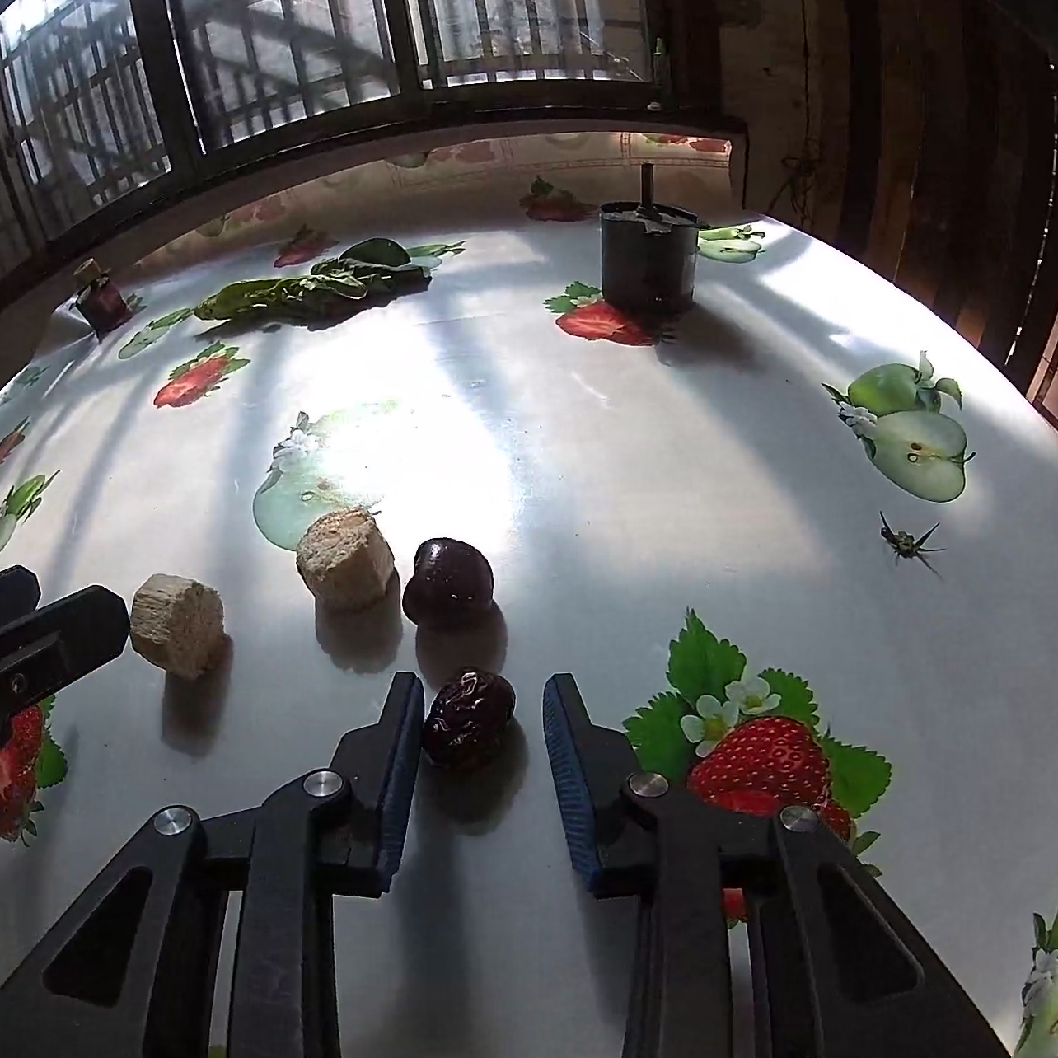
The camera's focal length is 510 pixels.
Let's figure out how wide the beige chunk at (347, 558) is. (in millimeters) I'd put it at 28 mm.
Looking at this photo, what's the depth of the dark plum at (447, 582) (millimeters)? Somewhere near 135 mm.
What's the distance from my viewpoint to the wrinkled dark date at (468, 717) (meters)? 0.116 m or so.
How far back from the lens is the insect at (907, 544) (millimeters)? Its depth is about 138 mm.
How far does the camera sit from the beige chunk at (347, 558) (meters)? Estimated at 0.140 m.
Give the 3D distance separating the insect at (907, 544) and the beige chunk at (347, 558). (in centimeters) It comes to 19.6 cm.
